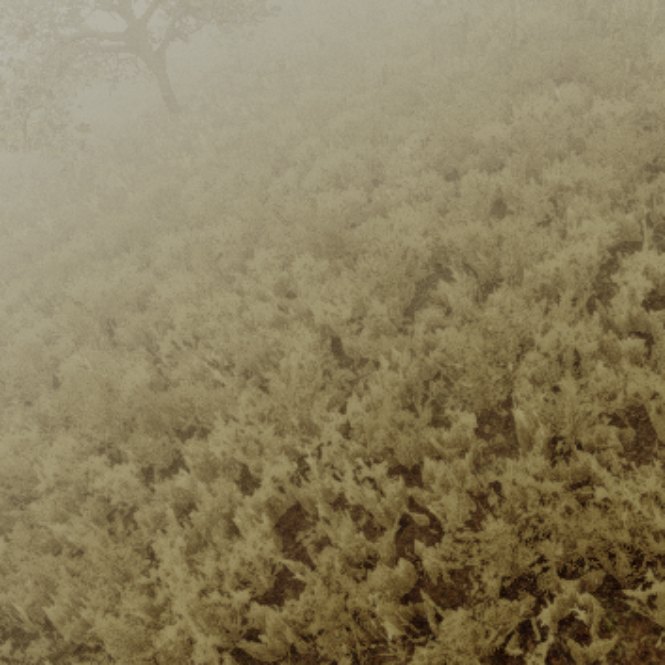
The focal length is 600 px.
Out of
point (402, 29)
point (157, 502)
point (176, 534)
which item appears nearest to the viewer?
point (176, 534)

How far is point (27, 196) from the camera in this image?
43.0ft

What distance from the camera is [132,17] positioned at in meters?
13.2

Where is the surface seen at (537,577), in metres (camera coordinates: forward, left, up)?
(3.74, -1.34, -1.59)

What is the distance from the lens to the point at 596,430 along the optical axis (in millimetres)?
4158

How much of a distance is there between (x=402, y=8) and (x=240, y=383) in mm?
12083

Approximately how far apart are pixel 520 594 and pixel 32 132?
12072 mm

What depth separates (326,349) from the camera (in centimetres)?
605

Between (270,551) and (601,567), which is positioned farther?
(270,551)

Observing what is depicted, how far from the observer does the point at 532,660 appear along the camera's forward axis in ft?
10.2

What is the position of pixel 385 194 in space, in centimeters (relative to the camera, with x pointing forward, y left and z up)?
(818, -74, 183)

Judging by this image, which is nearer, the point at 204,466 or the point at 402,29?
the point at 204,466

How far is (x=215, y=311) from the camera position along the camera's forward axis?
697 cm

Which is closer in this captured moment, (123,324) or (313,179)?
(123,324)

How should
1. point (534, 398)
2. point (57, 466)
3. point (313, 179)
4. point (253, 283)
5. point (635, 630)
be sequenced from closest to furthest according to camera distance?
point (635, 630) → point (534, 398) → point (57, 466) → point (253, 283) → point (313, 179)

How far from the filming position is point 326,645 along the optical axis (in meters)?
3.83

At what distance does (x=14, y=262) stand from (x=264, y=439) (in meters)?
8.24

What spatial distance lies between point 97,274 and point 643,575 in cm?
831

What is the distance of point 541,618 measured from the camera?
335cm

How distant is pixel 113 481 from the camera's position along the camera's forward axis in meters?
5.82

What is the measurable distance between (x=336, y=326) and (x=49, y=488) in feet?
10.7

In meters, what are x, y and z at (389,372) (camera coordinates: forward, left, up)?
(5.36, -0.52, -0.37)
